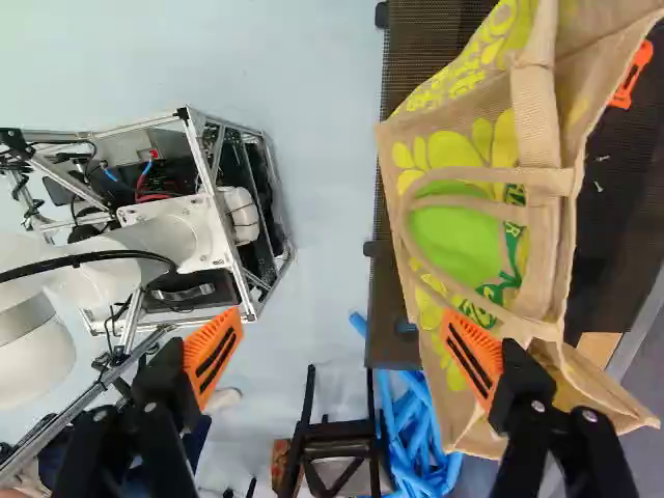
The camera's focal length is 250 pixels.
In camera coordinates, the handle at x=537, y=184 has a depth of 21.2 centimetres.
In camera coordinates, the surface at x=272, y=380 has a depth of 159.8 centimetres.
In camera coordinates, the surface at x=597, y=419 has a depth of 9.5 centimetres.
In camera coordinates, the surface at x=593, y=312 has a depth of 56.3 centimetres.
In camera coordinates, the surface at x=337, y=364 has a depth of 151.6 centimetres.
In camera coordinates, the surface at x=341, y=293 has a depth of 133.2 centimetres.
The surface at x=485, y=469 appears at a camera distance of 123.7 centimetres.
